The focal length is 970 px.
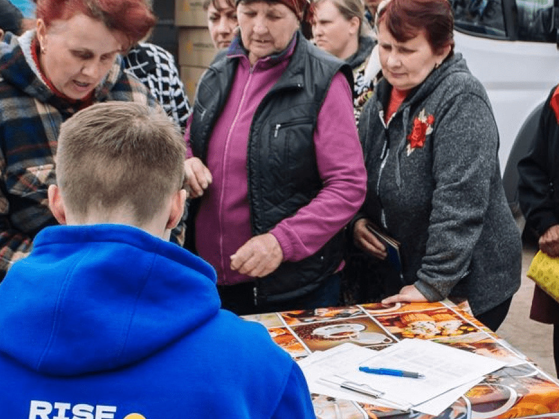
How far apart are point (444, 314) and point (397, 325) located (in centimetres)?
17

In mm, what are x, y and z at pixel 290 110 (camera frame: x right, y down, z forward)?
(34, -290, 2859)

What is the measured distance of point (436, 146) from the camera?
111 inches

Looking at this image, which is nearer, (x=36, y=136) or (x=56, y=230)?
(x=56, y=230)

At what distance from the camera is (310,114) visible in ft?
9.38

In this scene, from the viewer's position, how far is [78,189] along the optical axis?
1.56 m

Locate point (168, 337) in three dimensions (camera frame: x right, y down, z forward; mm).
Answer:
(-152, 176, 1333)

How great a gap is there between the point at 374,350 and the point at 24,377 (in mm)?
1175

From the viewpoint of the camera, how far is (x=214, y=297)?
1.44m

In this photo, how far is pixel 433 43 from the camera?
2854 millimetres

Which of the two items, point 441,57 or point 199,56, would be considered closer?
point 441,57

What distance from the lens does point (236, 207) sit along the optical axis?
2.91 metres

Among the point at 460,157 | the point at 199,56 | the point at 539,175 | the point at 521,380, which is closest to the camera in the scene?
the point at 521,380

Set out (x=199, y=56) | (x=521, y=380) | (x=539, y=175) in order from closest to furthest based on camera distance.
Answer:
(x=521, y=380) → (x=539, y=175) → (x=199, y=56)

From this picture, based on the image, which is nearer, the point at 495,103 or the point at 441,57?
the point at 441,57

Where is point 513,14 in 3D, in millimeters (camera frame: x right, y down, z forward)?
(1465, -1226, 6057)

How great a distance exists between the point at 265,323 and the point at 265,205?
0.43 meters

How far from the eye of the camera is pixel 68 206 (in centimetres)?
158

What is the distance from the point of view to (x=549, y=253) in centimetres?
356

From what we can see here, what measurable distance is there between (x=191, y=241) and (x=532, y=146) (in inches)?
58.1

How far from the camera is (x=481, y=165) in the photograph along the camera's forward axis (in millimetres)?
2791

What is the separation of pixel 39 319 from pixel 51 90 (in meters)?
1.31

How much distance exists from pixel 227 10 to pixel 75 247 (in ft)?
10.3
